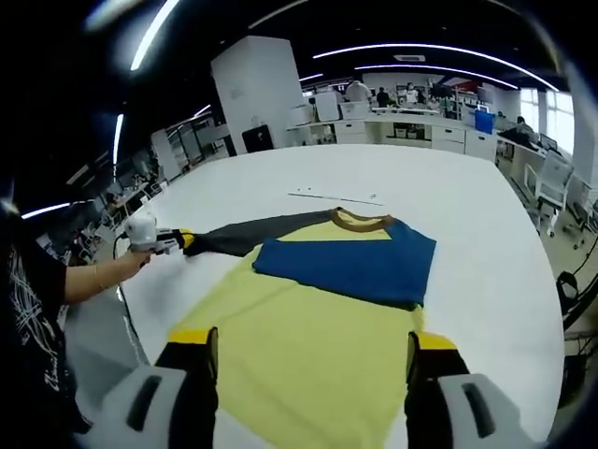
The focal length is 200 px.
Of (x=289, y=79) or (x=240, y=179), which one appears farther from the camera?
(x=289, y=79)

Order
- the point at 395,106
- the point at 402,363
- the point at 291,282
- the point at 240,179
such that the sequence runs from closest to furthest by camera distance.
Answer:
1. the point at 402,363
2. the point at 291,282
3. the point at 240,179
4. the point at 395,106

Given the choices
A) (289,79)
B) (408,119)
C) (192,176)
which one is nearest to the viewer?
(192,176)

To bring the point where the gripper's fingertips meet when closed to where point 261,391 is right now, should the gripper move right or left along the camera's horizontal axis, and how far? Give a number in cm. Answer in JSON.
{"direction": "left", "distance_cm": 6.9}

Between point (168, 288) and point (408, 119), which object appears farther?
point (408, 119)

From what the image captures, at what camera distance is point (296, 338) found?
0.791 ft

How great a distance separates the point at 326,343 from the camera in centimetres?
22.7

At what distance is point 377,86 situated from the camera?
4.229 metres

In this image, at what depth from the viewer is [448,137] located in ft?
4.856

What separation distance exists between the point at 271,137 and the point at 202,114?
404.2 cm

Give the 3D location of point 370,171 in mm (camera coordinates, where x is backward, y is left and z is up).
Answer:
(-627, -215, 236)

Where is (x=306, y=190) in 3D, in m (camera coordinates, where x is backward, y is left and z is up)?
(-0.596, 0.003, 0.154)

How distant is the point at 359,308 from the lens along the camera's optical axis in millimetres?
257

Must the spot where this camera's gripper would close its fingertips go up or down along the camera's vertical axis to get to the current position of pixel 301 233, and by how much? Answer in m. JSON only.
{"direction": "up", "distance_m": 0.070}

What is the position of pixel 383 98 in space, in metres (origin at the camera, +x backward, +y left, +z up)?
(-4.188, -2.118, 3.975)

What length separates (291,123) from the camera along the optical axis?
2488mm

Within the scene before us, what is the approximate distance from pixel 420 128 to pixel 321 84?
3.096 meters

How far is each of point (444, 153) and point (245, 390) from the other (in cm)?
105.5

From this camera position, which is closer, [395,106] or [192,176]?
[192,176]

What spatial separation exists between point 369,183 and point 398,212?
0.578 feet

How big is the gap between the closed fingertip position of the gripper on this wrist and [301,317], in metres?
0.150

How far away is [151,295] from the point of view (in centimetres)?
36.3

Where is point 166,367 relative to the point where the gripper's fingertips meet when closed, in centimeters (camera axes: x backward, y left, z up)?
(7.3, 7.2, 0.1)

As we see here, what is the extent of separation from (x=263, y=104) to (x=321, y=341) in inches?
124.32

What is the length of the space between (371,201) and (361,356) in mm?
371

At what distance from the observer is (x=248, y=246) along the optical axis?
42.3 cm

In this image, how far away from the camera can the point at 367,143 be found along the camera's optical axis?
2.107 metres
